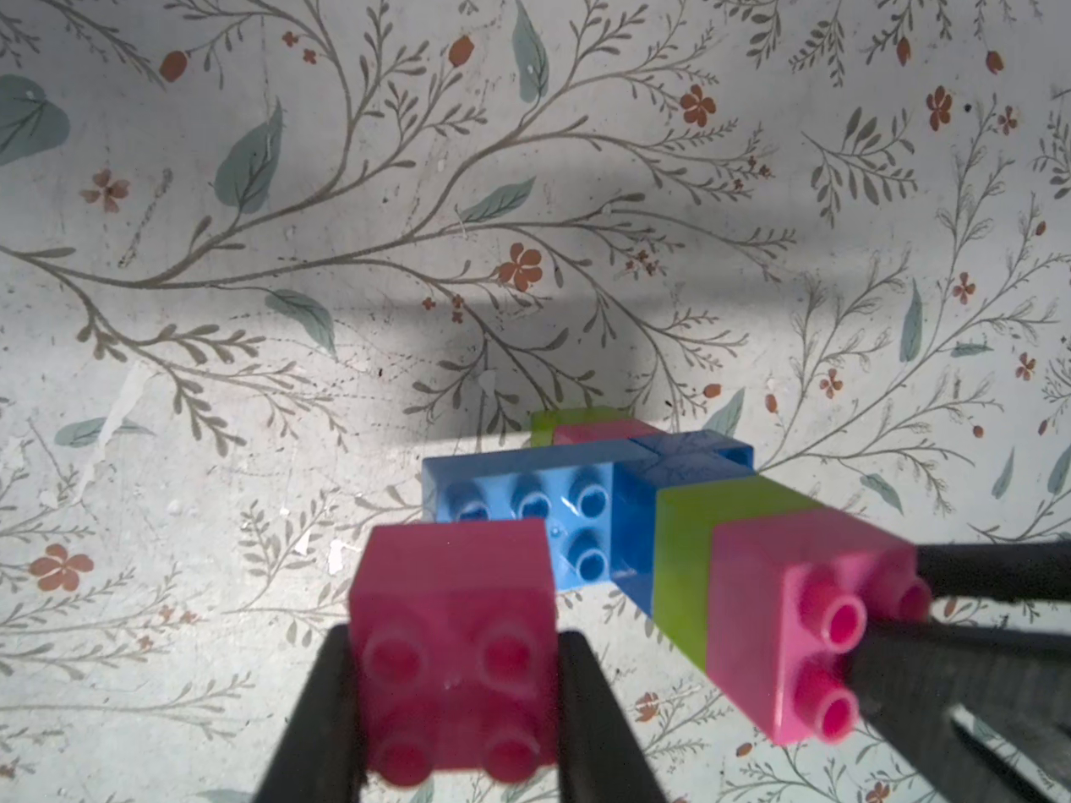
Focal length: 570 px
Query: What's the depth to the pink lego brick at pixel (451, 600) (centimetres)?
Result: Approximately 8.4 centimetres.
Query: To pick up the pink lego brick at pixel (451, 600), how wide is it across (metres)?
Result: Probably around 0.029 metres.
